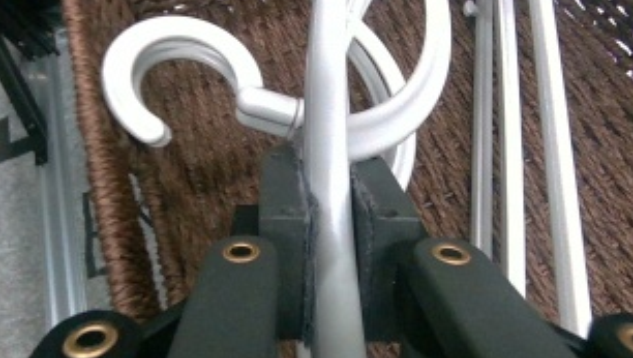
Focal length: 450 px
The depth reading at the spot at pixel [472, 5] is 0.279 m.
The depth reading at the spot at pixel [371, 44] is 0.216 m.
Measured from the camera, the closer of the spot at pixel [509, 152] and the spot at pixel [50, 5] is the spot at pixel [509, 152].
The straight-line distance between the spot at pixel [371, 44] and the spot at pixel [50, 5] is 1.234 m.
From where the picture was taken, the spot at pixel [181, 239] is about 0.192 m away.
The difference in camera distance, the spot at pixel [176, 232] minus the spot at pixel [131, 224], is 0.053 m.
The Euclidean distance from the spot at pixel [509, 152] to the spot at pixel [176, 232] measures 0.172 m.
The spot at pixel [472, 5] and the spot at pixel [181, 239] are 0.222 m apart.
